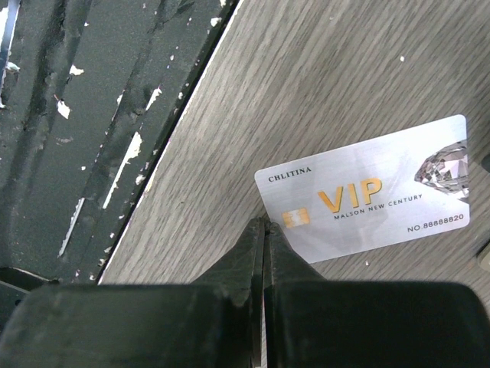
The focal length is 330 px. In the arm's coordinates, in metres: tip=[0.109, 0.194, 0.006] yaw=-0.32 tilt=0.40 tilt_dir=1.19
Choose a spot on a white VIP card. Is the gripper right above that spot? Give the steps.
White VIP card: at (368, 195)
Going straight down, the gripper lands at: (264, 227)
Gap right in the picture ≈ 0.045 m
Gap up in the picture ≈ 0.016 m
Picture right, in the arm's axes = (cos(yaw), sin(yaw)) = (cos(-0.32), sin(-0.32)) = (0.949, -0.315)
Picture up, in the arm's axes = (-sin(yaw), cos(yaw)) = (0.315, 0.949)
Move = gap right · picture right + gap up · picture up = 0.045 · (0.949, -0.315) + 0.016 · (0.315, 0.949) = (0.048, 0.001) m
New position = tip + move = (0.109, 0.194) + (0.048, 0.001) = (0.157, 0.195) m
Length of the move = √(0.048² + 0.001²) = 0.048 m
Lined up (within 0.02 m)? 0.048 ≥ 0.02, so no
